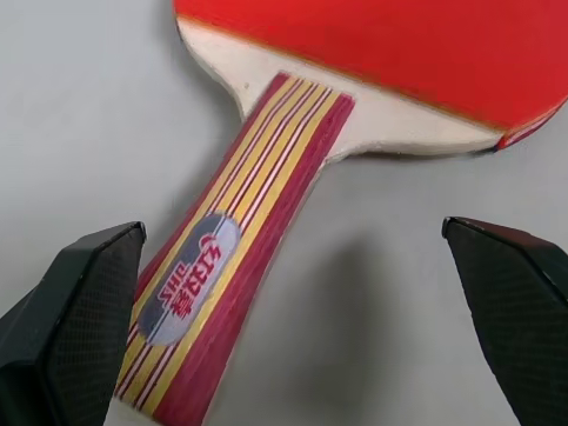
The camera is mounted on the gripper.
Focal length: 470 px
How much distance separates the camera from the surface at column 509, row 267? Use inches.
3.2 inches
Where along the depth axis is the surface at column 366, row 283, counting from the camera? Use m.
0.123 meters
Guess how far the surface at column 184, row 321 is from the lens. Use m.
0.100 meters
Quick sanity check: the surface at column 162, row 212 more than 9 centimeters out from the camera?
Yes
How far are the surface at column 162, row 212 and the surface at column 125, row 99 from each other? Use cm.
4.3 centimeters
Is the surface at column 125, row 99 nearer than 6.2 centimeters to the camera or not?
No
